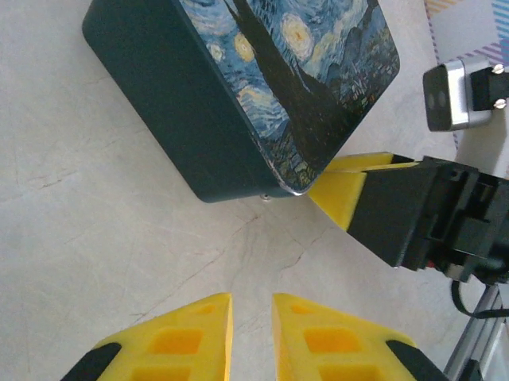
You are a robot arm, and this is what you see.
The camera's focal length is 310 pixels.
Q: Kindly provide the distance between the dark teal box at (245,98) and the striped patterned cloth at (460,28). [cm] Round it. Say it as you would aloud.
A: Sixty-two centimetres.
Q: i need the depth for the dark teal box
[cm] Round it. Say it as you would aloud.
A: Thirteen centimetres.
